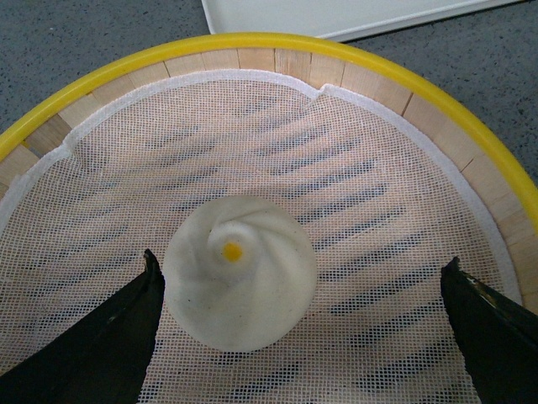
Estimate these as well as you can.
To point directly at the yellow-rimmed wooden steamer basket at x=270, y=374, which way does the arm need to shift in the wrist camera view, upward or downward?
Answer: Looks like down.
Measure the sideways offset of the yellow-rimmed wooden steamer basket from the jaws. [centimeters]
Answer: 0.8 centimeters left, roughly.
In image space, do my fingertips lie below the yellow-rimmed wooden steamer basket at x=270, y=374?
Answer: No.
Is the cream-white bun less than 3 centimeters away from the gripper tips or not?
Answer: Yes.
